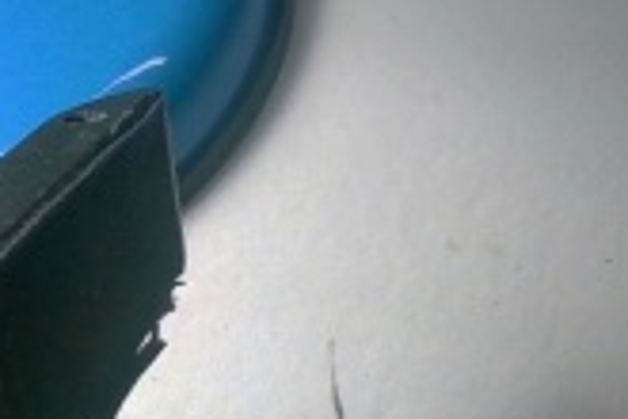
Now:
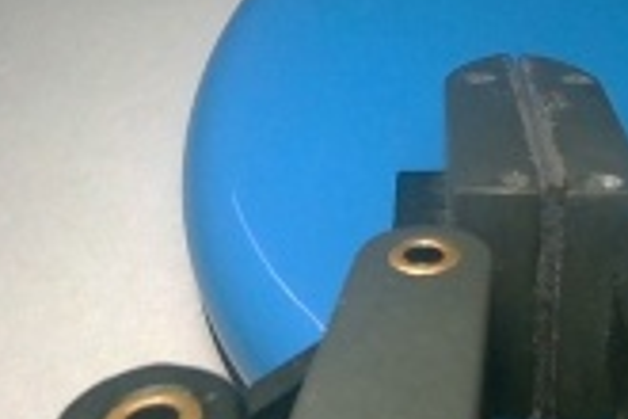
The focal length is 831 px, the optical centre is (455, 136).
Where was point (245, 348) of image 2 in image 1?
out of view
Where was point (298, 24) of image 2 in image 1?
out of view
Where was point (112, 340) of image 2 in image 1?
out of view
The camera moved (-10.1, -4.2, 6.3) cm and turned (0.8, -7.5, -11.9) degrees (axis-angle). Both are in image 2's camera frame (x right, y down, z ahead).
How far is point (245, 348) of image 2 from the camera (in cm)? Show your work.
Same point in image 1: out of view, so can't triangulate
Depth by eye ~ 10.7 cm
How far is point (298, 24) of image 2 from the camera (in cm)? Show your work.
Same point in image 1: out of view, so can't triangulate
Depth by eye ~ 13.4 cm
